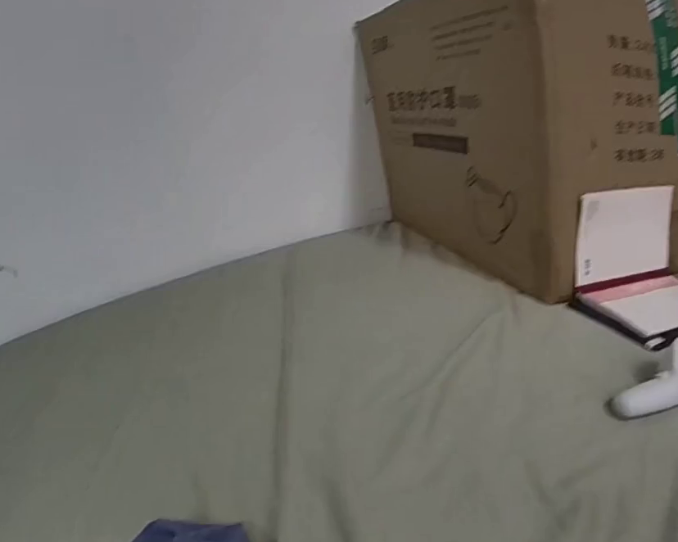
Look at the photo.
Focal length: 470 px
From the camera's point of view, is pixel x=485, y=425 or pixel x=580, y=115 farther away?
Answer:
pixel x=580, y=115
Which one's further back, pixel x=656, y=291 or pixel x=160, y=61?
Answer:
pixel x=160, y=61
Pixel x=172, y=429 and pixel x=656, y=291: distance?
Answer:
70.1 cm
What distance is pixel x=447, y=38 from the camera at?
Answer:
71.5 cm
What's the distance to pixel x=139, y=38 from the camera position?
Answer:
90.5 cm
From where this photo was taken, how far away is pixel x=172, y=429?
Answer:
48.8 cm
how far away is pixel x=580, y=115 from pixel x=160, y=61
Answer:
82.2 cm
